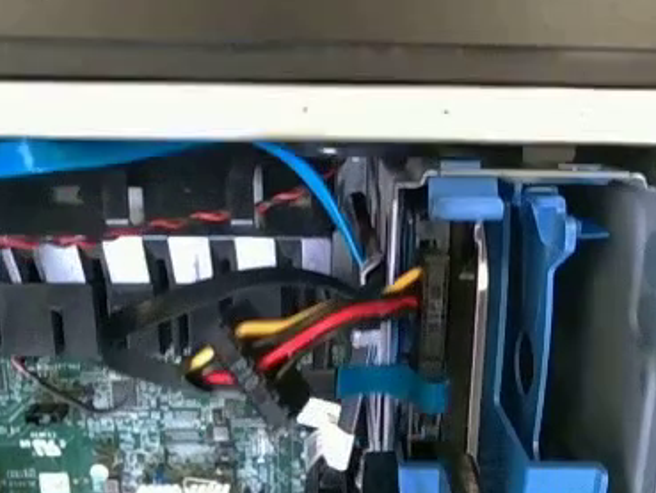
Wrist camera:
Find out if point x=512, y=401 is farther than 51cm from the camera
(A) Yes (B) No
Answer: B
How far is point x=79, y=442 from where the picture was taken?
(A) 69.6cm (B) 312.3cm (C) 147.4cm (D) 32.8cm
Answer: D
Looking at this photo, is point x=416, y=367 farther from the camera than point x=36, y=358?
(A) No (B) Yes
Answer: A
Tell me the distance between the camera and point x=326, y=214.
(A) 6.9cm (B) 12.2cm (C) 21.7cm (D) 38.5cm
Answer: C
